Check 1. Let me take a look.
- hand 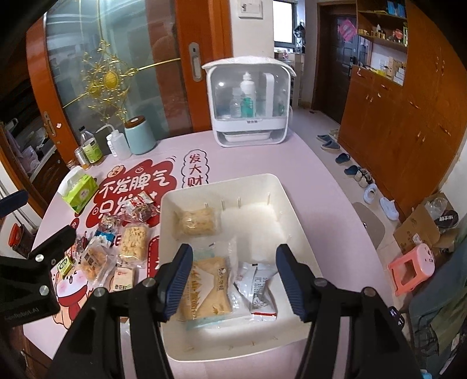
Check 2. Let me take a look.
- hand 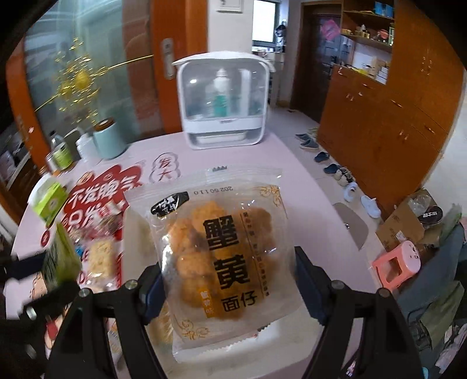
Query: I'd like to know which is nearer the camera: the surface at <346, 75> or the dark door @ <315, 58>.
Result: The surface at <346, 75>
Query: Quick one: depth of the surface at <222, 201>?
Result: 98 millimetres
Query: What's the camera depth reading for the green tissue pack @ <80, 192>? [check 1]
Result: 431 millimetres
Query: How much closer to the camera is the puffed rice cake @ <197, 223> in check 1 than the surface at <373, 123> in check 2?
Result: 754 millimetres
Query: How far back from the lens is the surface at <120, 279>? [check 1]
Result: 297 millimetres
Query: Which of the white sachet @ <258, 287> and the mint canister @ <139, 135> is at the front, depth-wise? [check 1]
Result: The white sachet
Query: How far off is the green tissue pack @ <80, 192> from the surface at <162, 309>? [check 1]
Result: 611 millimetres
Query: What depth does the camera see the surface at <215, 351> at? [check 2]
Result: 208 millimetres
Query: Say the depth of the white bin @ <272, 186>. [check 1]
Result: 380 millimetres
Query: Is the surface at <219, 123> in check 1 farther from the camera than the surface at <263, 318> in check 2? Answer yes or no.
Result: Yes
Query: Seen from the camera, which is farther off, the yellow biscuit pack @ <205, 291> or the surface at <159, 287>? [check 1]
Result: The yellow biscuit pack @ <205, 291>
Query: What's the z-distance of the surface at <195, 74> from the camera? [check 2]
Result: 387 millimetres
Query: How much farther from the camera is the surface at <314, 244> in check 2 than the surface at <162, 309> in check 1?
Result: 279 millimetres
